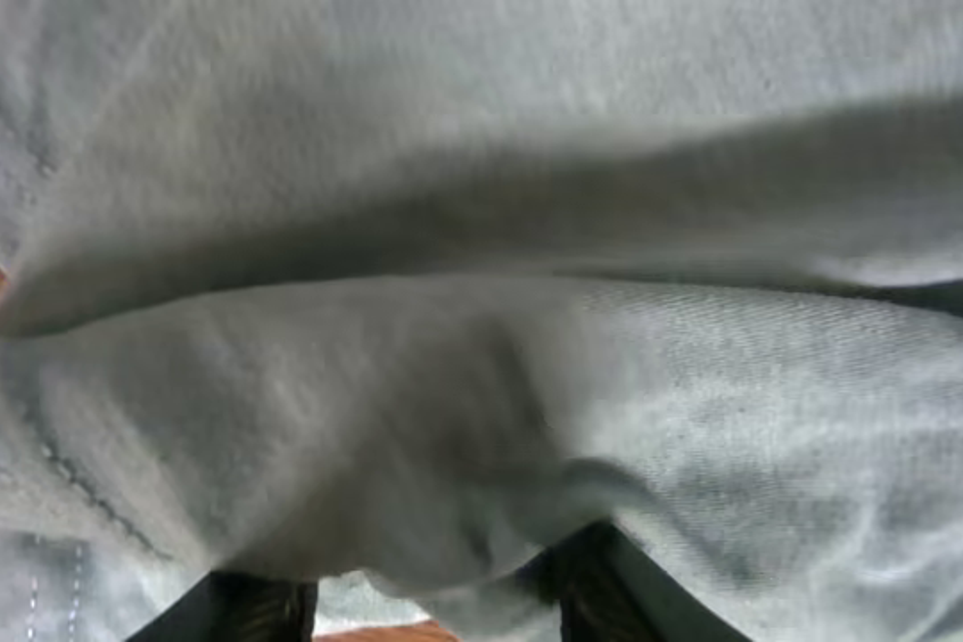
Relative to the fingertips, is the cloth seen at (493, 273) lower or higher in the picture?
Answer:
Higher.
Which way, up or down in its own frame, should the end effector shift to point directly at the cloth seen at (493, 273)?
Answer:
Up.
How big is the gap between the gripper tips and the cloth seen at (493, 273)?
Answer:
4.4 centimetres.
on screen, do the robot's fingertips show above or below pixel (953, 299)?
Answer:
Below.
